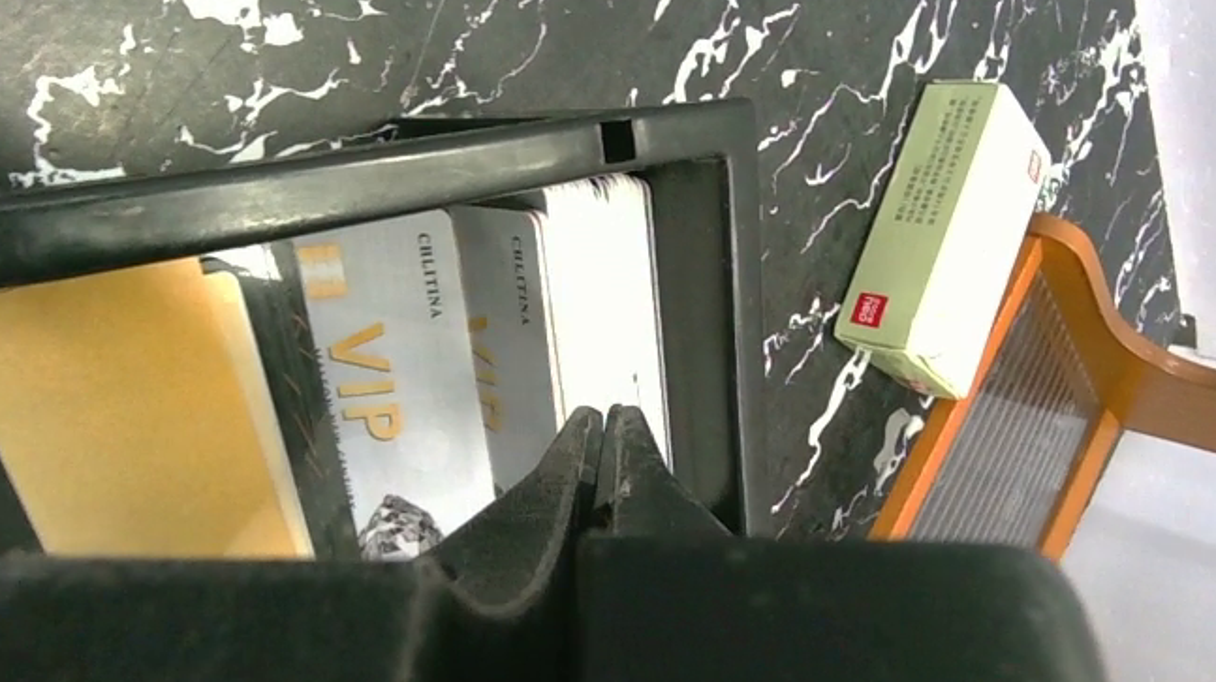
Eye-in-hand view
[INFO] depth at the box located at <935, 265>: 30 centimetres
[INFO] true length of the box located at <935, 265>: 12 centimetres
